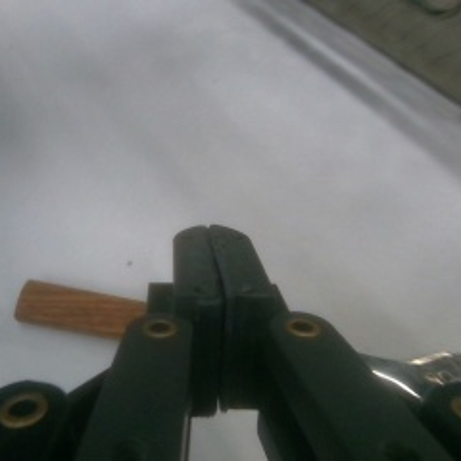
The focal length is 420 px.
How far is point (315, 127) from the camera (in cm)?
17.9
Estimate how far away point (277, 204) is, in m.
0.17
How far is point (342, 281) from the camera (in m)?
0.15
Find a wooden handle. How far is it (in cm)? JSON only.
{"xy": [70, 310], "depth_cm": 15.5}
